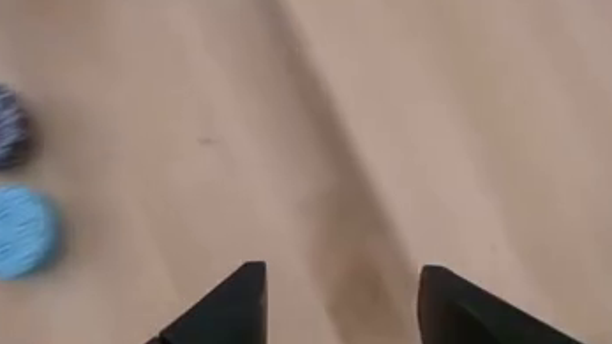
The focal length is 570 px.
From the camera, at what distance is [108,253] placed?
408mm

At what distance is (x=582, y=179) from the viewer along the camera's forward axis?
0.291 meters

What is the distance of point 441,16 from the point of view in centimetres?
30.3

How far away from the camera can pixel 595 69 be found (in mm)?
304

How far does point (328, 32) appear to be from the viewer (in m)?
0.293

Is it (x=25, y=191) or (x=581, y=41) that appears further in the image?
(x=25, y=191)

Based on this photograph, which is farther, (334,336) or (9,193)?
(334,336)

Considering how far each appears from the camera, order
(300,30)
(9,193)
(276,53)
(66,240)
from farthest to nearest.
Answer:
(276,53) → (66,240) → (9,193) → (300,30)

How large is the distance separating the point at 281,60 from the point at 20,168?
0.688 feet

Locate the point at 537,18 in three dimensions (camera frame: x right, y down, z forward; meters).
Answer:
(0.121, -0.081, 0.307)

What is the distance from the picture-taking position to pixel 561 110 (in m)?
0.298

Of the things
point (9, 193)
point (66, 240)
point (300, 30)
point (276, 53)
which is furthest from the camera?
point (276, 53)

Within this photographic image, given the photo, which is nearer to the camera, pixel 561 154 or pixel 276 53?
pixel 561 154

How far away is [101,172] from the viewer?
1.376 feet

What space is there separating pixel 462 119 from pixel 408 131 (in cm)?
2.9

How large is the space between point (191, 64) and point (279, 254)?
0.160 meters

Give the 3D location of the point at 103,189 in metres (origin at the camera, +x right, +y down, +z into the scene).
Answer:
(-0.149, 0.013, 0.417)

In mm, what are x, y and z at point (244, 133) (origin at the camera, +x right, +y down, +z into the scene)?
(-47, -29, 433)

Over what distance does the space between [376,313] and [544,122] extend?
0.188m

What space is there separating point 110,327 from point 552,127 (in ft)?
1.027

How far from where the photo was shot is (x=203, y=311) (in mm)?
82

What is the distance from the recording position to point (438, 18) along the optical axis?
11.90 inches
